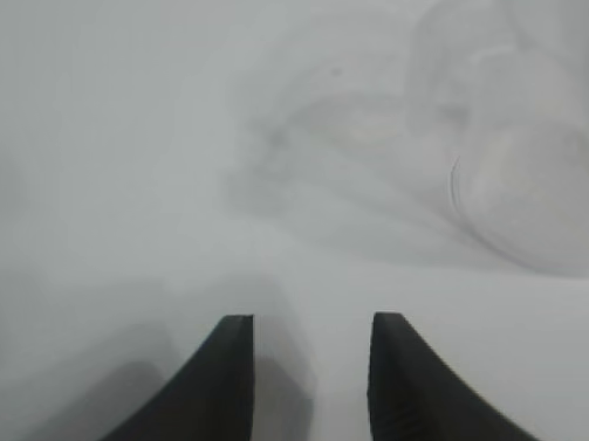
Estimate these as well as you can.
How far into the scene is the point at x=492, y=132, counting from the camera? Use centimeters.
21.3
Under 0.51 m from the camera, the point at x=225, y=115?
yes
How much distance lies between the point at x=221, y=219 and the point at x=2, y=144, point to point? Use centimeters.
7.9
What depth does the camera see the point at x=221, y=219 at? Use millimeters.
195
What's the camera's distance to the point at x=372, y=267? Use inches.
7.3
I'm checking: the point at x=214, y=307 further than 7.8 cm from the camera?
yes
